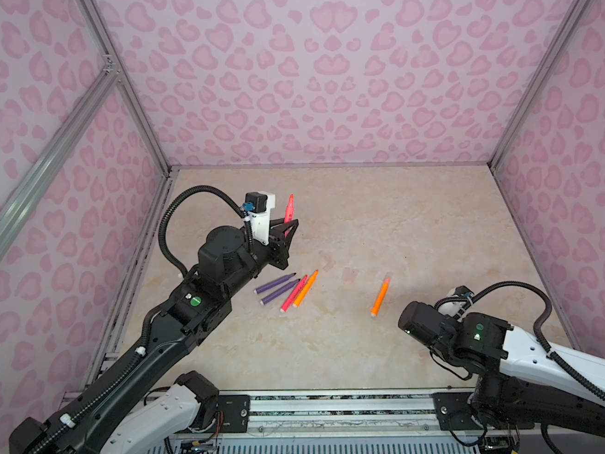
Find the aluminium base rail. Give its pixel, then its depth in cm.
(402, 404), 75.9 cm
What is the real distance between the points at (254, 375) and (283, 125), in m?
0.732
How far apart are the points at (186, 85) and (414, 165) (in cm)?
81.2
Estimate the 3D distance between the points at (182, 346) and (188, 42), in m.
0.779
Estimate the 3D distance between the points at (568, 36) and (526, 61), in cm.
10.8
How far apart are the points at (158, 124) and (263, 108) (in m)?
0.354
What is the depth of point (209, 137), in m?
1.173
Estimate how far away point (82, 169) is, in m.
0.853
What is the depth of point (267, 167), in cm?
125.1
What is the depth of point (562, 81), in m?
0.928
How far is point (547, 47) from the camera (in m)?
0.940
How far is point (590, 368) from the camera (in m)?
0.469
